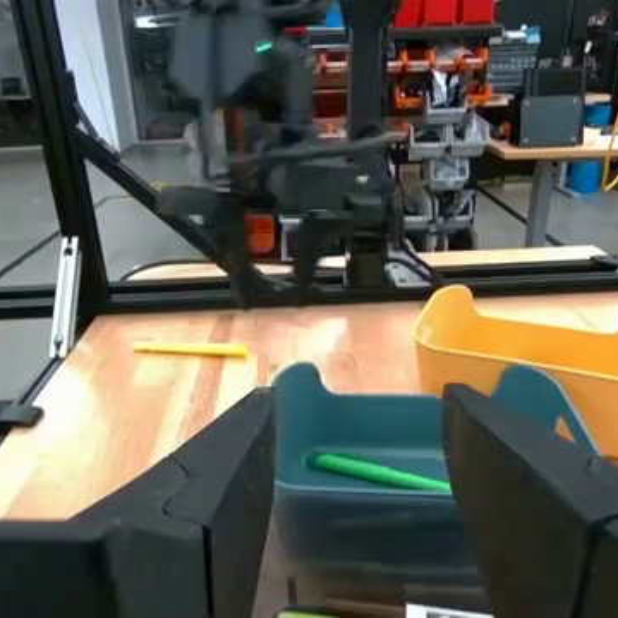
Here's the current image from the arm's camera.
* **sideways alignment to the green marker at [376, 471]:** 0.05 m right
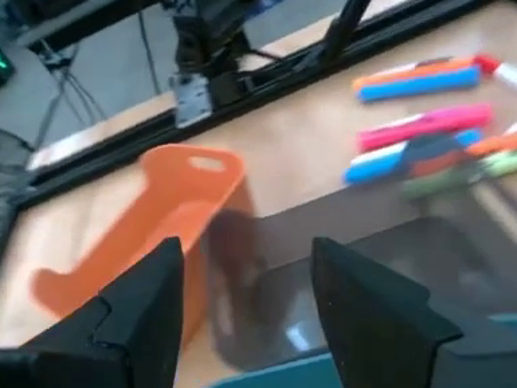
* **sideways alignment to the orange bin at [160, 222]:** 0.06 m left
